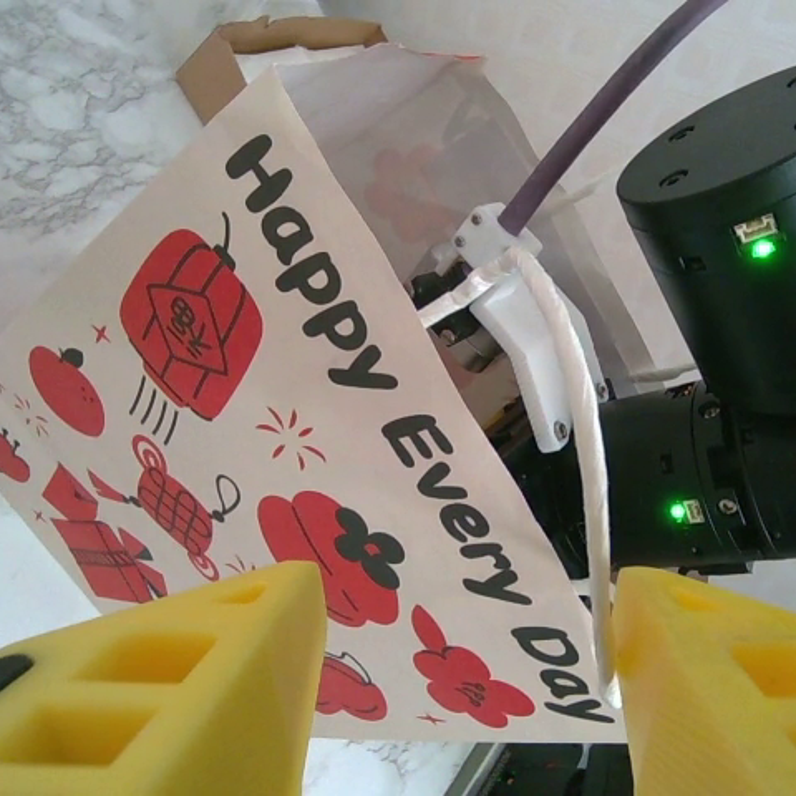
* **the paper bag @ column 226, row 398 separation from fingertips:** 12 cm
